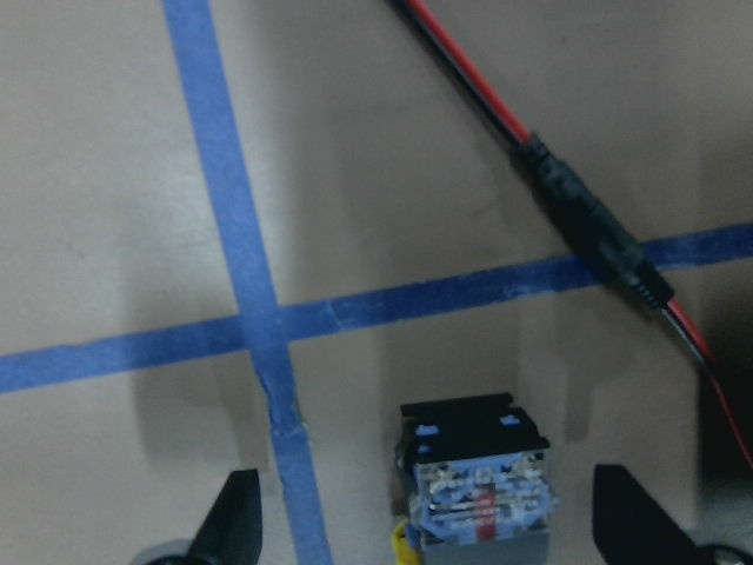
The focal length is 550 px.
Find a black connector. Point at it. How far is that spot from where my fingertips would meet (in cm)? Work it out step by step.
Where the fingertips would meet: pixel (422, 480), depth ≈ 16.0 cm
Black connector: pixel (605, 246), depth ≈ 14.0 cm
Ahead = object depth - fingertip depth = 14.0 - 16.0 = -2.0 cm
Right of the fingertips ≈ 4.6 cm
Down from the fingertips ≈ -6.7 cm
Distance = √(ahead² + right² + down²) = √((-2.0)² + 4.6² + (-6.7)²) = 8.4 cm
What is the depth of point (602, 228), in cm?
13.9
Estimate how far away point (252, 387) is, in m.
0.15
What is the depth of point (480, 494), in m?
0.13
